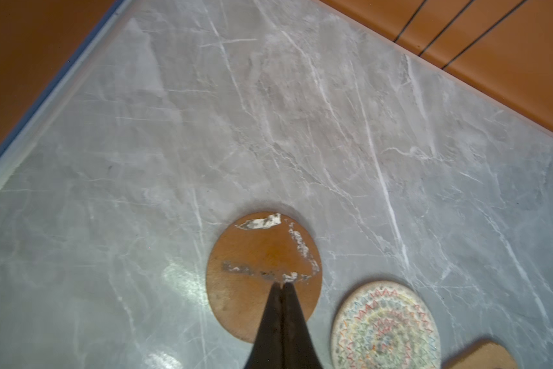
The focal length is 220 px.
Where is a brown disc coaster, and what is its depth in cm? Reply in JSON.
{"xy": [264, 249], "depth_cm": 21.0}
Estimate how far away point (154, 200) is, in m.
0.220
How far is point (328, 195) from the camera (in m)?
0.233
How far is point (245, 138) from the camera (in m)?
0.237
